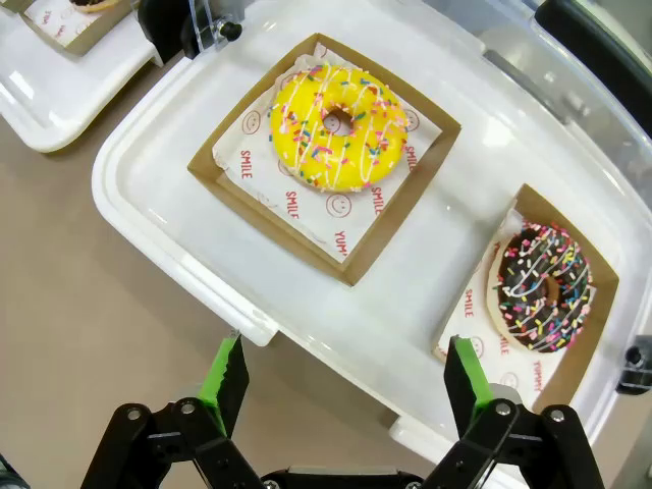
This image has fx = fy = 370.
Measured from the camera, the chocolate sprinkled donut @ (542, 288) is 224 mm away.
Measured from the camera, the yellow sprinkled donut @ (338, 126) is 247 mm away.
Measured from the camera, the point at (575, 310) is 225 mm away.
